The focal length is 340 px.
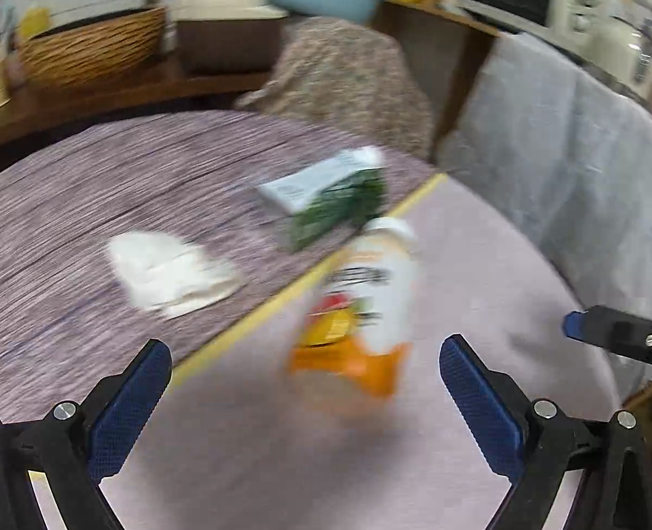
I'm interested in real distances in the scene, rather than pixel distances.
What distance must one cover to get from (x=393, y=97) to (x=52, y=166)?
779mm

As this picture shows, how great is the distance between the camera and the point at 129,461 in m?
0.141

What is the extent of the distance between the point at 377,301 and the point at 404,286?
0.027 m

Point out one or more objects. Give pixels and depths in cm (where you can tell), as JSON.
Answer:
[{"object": "cloth-covered chair", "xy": [348, 80], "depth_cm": 69.3}, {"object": "purple woven cloth", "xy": [4, 233]}, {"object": "white draped counter", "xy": [578, 184], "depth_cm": 51.3}, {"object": "crumpled white tissue", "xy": [168, 272], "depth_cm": 20.7}, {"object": "pink tablecloth", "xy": [305, 479], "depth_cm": 15.8}, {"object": "wooden sideboard", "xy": [88, 91], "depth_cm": 47.2}]

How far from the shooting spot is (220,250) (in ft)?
0.845

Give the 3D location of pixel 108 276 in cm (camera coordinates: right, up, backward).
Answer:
(-16.6, -1.1, -21.9)

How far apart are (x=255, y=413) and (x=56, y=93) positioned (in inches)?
29.07

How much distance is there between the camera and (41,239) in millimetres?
224

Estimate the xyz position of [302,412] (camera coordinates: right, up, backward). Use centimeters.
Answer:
(-1.3, -8.8, -18.6)

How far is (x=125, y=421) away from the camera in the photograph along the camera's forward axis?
0.072 m

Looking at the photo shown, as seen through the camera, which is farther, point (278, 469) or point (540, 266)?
point (540, 266)

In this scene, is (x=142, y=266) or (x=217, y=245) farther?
(x=217, y=245)

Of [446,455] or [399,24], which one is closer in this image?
[446,455]

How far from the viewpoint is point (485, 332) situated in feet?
0.813

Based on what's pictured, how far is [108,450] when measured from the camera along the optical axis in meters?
0.061

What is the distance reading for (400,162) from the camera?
40.1 centimetres

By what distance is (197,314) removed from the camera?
0.709 feet

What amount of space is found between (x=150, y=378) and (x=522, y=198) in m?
0.760
